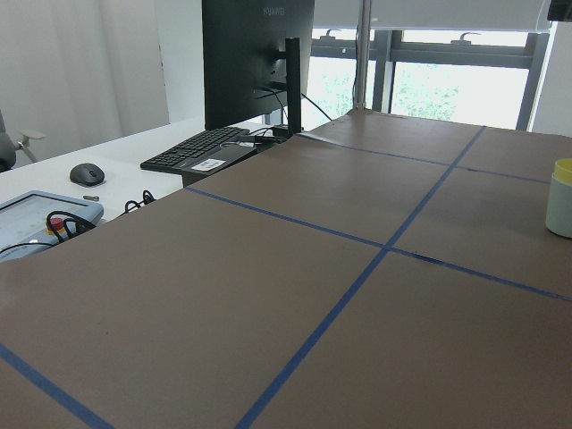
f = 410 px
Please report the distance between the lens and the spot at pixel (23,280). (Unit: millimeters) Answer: Roughly 513 mm
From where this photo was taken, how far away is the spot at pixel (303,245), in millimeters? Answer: Roughly 579 mm
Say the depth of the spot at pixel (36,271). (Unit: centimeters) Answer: Roughly 53.1 cm
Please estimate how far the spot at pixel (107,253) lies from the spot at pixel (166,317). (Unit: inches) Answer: Roughly 6.9 in
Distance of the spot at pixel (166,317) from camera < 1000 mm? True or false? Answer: True
